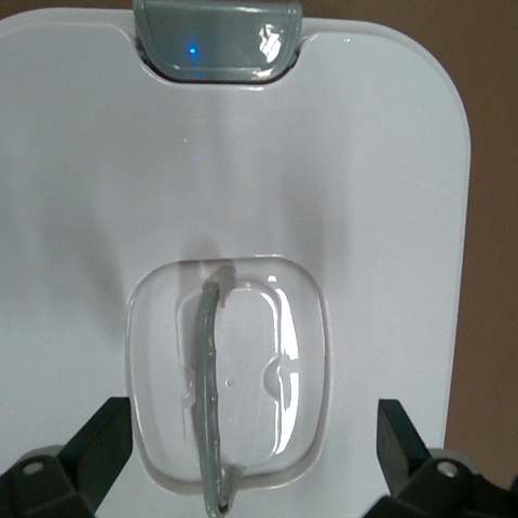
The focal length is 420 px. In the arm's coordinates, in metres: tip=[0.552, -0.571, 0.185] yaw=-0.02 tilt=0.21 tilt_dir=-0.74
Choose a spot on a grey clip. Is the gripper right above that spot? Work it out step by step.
Grey clip: at (196, 40)
Where the gripper would land: (246, 375)
Error right in the picture ≈ -0.014 m
Error up in the picture ≈ 0.145 m
Picture right, in the arm's axes = (cos(yaw), sin(yaw)) = (cos(-0.02), sin(-0.02)) = (1.000, -0.020)
Picture up, in the arm's axes = (-sin(yaw), cos(yaw)) = (0.020, 1.000)
Move = error right × picture right + error up × picture up = -0.014 × (1.000, -0.020) + 0.145 × (0.020, 1.000) = (-0.011, 0.145) m
Target = tip + move = (0.552, -0.571) + (-0.011, 0.145) = (0.541, -0.426) m
Length of the move = √((-0.011)² + 0.145²) = 0.145 m
Lined up (within 0.02 m)? 0.145 ≥ 0.02, so no
